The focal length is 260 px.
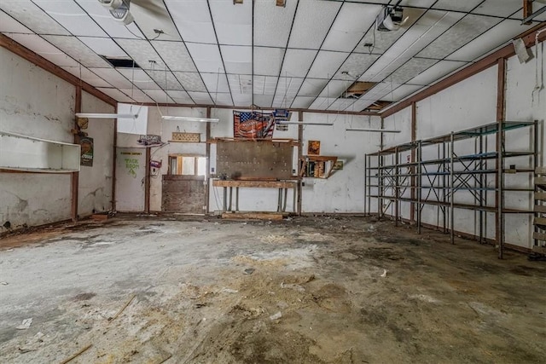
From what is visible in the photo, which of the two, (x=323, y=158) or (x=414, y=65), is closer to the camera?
(x=414, y=65)

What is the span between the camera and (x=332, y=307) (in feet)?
6.87

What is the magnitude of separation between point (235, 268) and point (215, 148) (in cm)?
544

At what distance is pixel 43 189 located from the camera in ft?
17.0

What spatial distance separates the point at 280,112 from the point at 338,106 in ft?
5.77

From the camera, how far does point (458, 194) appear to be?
5266mm

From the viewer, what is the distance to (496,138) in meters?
4.39

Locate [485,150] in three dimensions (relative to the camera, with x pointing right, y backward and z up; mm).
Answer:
(3850, -4633, 573)

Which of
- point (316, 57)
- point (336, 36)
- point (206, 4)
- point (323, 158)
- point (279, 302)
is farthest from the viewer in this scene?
point (323, 158)

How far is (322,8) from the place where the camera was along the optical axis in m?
3.36

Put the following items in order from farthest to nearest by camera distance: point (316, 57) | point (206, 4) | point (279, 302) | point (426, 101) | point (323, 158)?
point (323, 158) → point (426, 101) → point (316, 57) → point (206, 4) → point (279, 302)

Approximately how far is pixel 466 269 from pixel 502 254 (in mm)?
1032

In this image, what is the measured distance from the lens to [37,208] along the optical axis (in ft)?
16.5

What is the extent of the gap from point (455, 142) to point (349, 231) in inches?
115

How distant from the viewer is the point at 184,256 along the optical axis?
3451 mm

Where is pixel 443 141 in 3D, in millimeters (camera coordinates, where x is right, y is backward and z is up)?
(3505, -5254, 843)

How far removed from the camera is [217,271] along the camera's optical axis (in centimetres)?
287

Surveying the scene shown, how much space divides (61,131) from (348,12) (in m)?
6.15

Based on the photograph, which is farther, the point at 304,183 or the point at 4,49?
the point at 304,183

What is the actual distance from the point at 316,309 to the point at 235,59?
4.48 m

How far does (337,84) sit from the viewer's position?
19.7 ft

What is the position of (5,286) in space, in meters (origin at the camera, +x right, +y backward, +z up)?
(-2.56, -2.44, -1.00)

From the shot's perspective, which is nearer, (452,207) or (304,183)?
(452,207)
